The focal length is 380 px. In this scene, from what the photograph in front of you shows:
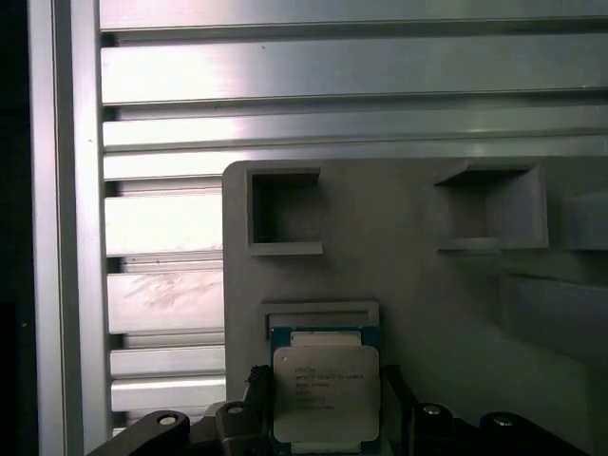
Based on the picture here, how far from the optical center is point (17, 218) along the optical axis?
0.645 ft

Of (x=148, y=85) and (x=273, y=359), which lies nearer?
(x=273, y=359)

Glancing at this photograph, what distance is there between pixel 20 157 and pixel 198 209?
0.325 ft

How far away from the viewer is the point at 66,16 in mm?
198

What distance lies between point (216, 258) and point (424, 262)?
0.107m

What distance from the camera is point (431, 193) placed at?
7.58 inches

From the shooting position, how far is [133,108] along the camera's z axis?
19.9cm

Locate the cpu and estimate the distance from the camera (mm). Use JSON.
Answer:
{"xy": [325, 393], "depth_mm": 148}

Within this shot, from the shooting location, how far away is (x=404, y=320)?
0.626 feet

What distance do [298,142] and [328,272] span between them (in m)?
0.070

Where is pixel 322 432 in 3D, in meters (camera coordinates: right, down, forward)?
(0.008, 0.079, 0.148)

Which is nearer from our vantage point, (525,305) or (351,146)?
(525,305)

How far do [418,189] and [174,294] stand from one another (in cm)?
13.7

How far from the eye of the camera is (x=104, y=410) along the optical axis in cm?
19.2

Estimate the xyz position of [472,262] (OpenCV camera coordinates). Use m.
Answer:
(0.087, 0.015, 0.192)

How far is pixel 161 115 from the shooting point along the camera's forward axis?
7.86 inches

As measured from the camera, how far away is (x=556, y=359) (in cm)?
19.3

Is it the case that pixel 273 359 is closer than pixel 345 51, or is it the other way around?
pixel 273 359
